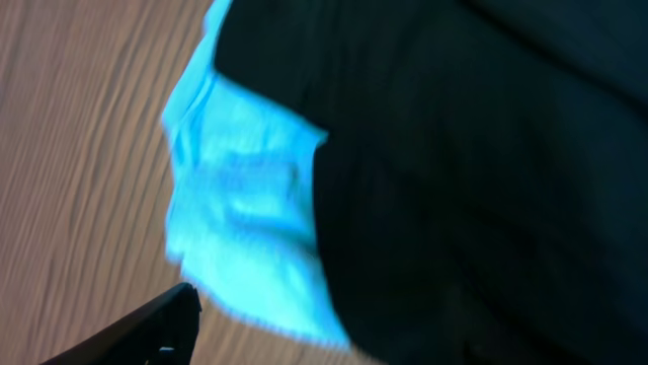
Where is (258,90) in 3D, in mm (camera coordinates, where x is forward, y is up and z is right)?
(191, 53, -36)

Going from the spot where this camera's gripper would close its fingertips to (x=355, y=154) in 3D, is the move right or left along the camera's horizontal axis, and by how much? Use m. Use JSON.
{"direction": "right", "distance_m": 0.020}

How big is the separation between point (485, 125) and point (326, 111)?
3.30 inches

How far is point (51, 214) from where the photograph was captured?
240mm

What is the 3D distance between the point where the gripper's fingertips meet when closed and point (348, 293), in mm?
98

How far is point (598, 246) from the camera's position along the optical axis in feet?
0.534

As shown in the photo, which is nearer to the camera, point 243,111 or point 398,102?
point 398,102

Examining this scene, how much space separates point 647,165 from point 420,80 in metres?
0.114

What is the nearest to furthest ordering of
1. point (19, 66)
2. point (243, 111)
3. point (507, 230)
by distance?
point (507, 230) → point (243, 111) → point (19, 66)

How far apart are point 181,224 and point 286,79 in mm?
114

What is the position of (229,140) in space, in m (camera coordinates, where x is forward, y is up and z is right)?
(0.201, 0.025, -0.056)

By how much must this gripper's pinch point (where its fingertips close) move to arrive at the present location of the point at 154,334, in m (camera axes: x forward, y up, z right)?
(-0.024, 0.002, -0.036)

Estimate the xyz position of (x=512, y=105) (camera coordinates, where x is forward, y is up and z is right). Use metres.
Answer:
(0.165, 0.038, 0.097)

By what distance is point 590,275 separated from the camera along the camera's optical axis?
0.539 ft

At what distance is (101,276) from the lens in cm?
23.5

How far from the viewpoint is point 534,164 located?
0.166m

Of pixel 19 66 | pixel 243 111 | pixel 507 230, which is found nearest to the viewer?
pixel 507 230

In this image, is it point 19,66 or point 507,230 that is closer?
point 507,230

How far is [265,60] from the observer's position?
7.39 inches

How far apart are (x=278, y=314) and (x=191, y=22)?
0.611 ft

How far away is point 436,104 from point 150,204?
19.1cm

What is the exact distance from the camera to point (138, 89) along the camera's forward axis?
214 millimetres

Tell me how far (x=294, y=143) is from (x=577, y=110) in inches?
5.72

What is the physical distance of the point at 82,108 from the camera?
0.225 meters

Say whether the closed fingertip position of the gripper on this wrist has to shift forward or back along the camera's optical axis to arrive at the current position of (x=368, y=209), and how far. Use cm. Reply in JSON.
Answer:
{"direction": "forward", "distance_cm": 8.9}

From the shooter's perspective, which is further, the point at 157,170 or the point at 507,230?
the point at 157,170

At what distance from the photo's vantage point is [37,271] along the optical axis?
24.7cm
